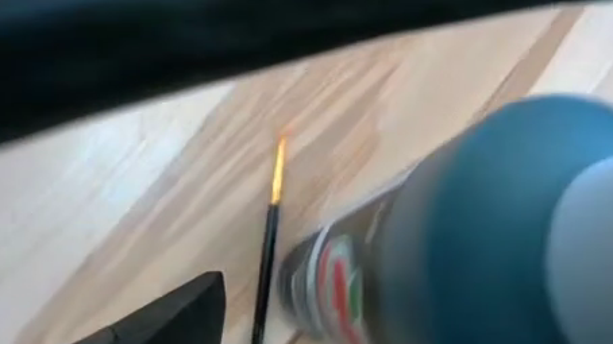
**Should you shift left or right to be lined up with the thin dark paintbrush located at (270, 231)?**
left

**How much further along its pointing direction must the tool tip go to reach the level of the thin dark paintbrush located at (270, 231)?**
~0.070m

